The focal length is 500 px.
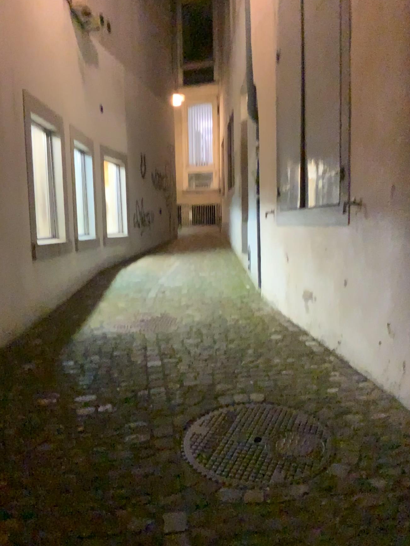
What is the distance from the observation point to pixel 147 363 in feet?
11.1

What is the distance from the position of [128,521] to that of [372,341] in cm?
171

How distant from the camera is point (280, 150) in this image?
4.40 metres

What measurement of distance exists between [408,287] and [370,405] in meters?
0.66

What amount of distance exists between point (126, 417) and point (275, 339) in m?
1.52

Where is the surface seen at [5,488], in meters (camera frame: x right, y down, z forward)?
(-0.82, 0.89, 2.06)

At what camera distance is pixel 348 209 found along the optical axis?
311cm

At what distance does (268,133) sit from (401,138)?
242cm

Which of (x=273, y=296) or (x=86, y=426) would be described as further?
(x=273, y=296)

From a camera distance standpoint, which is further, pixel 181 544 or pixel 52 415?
pixel 52 415

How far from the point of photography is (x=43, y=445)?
93.4 inches

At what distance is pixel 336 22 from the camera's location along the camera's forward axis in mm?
3109

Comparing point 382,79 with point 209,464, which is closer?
point 209,464

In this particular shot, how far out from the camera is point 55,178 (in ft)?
15.8

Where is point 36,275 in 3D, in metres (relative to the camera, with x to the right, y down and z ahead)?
(-1.48, 0.02, 4.40)

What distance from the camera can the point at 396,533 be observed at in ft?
5.67

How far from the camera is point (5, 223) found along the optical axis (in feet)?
12.3

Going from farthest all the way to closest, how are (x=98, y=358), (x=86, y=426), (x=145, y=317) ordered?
(x=145, y=317) > (x=98, y=358) > (x=86, y=426)

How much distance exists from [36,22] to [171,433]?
392 cm

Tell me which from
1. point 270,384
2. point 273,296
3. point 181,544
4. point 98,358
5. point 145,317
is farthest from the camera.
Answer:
point 273,296

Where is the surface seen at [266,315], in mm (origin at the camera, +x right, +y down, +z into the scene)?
(549, 384, 4492)

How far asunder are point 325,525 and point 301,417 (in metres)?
0.80

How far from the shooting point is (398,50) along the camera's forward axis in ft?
7.99
